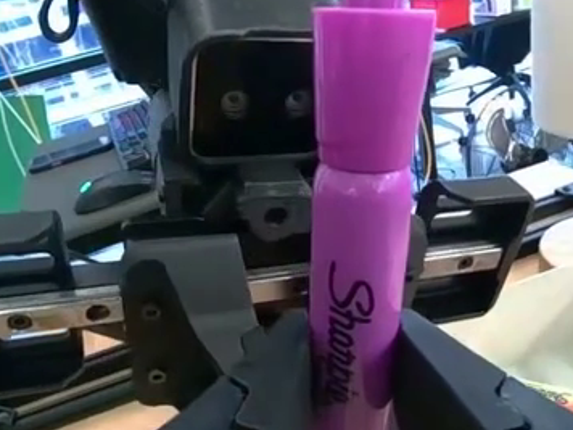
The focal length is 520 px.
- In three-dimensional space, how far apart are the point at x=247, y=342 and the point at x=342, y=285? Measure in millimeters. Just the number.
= 45
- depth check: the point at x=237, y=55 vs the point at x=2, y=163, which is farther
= point at x=2, y=163
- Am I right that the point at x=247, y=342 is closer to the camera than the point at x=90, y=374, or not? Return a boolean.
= true
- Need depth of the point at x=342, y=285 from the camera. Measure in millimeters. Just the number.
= 85
